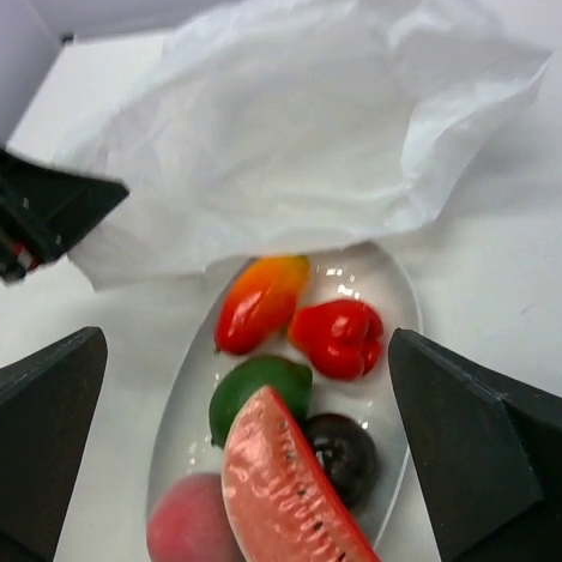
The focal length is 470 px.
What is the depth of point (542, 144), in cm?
41.7
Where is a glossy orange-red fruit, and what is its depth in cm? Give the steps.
Location: (261, 301)
Opposite edges: (236, 354), (283, 257)
Span in pixels = √((283 - 236)² + (354 - 257)²) = 108 px
Physical span ≈ 8.8 cm
Depth = focal length · physical span / span in pixels = 470 · 8.8 / 108 = 38.3 cm
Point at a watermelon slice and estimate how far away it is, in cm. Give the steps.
Location: (288, 517)
Opposite edges: (231, 528), (323, 472)
Span in pixels = √((323 - 231)² + (528 - 472)²) = 108 px
Physical span ≈ 6.4 cm
Depth = focal length · physical span / span in pixels = 470 · 6.4 / 108 = 27.9 cm
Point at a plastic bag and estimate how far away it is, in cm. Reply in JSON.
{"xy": [306, 119], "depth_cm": 39.3}
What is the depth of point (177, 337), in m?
0.45
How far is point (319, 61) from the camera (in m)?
0.35
